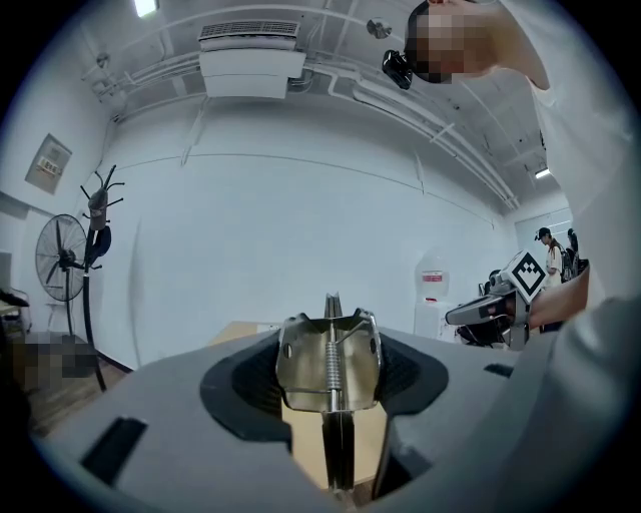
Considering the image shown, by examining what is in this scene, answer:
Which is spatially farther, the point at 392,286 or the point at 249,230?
the point at 392,286

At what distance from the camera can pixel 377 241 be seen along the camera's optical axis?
1.321 m

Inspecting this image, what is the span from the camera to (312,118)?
1380mm

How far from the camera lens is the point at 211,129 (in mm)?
1085

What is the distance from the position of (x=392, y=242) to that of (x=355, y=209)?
1.553 feet

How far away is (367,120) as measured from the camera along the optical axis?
1.586 meters

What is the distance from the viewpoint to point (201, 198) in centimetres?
100.3

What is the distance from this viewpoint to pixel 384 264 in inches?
51.49

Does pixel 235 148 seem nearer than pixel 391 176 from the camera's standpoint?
Yes

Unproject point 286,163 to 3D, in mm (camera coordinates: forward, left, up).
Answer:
(1220, 315, 813)

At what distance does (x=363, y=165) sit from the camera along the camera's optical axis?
4.658 ft

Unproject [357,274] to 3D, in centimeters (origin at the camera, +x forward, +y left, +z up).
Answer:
(123.0, -28.9, -16.3)

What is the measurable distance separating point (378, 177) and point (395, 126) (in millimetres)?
1228

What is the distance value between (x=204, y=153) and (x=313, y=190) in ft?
3.663

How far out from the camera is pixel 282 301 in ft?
3.478

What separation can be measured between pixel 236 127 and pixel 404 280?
2276 millimetres

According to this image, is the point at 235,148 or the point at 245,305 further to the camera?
the point at 235,148
